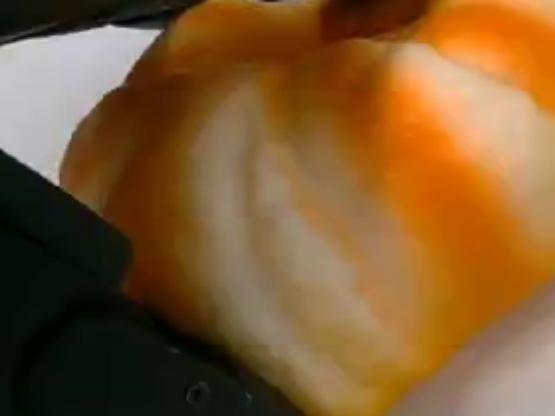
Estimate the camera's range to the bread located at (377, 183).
Around 108 mm
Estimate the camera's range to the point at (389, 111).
Around 108 mm
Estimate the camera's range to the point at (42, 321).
Around 88 mm
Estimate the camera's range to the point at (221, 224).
Around 106 mm
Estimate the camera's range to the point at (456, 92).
Around 108 mm
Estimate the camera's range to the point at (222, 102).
Around 112 mm
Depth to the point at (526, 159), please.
Around 110 mm
